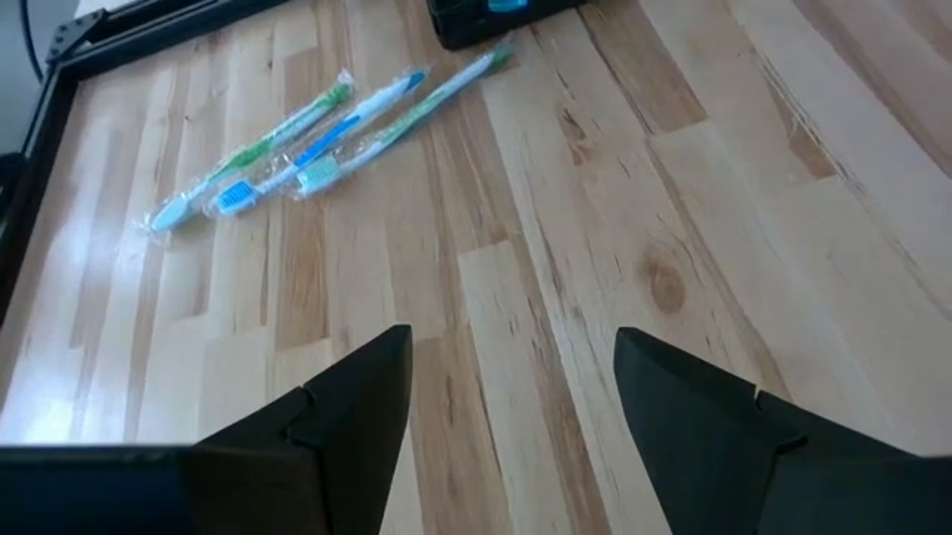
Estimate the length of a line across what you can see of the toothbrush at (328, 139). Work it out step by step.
Real span ≈ 18.9 cm
Opposite edges: (215, 212), (424, 78)
Apparent span = √((424 - 215)² + (212 - 78)²) = 248 px
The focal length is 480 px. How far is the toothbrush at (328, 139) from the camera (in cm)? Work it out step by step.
Distance from the camera = focal length · real span / apparent span = 480 · 18.9 / 248 = 36.6 cm
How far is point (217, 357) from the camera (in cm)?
31.0
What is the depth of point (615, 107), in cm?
32.2
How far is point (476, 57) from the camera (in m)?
0.375
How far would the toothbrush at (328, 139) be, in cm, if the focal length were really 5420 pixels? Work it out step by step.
Distance from the camera = focal length · real span / apparent span = 5420 · 18.9 / 248 = 413.1 cm
